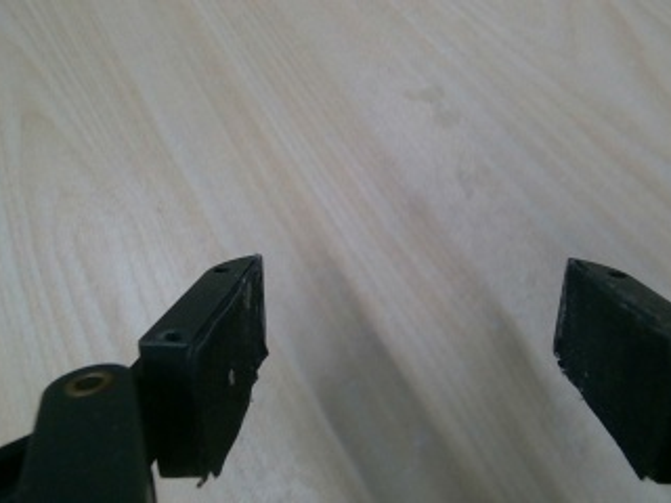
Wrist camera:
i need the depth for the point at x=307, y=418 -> roughly 12.1 centimeters
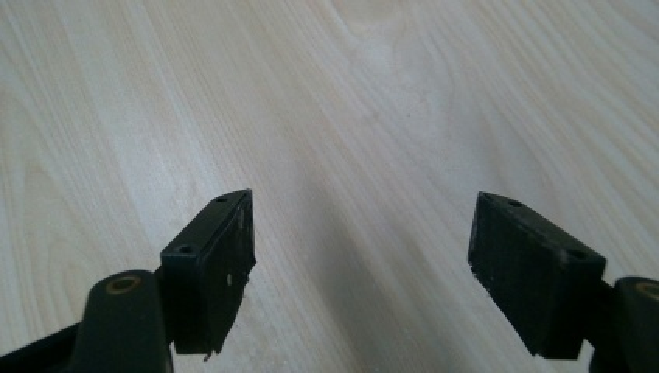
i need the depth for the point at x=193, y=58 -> roughly 16.1 centimeters
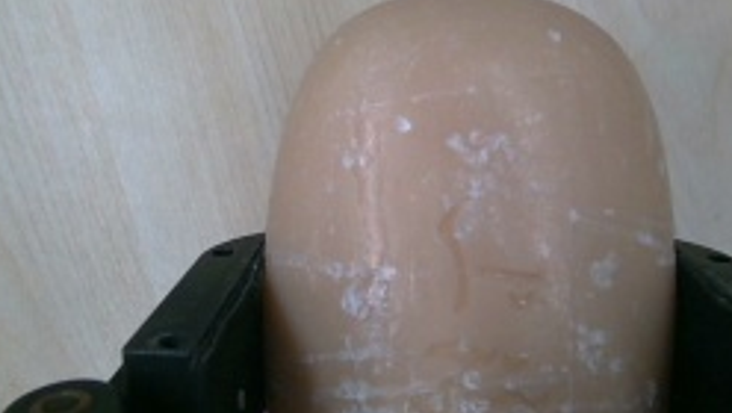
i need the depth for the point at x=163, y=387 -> roughly 6.5 centimeters
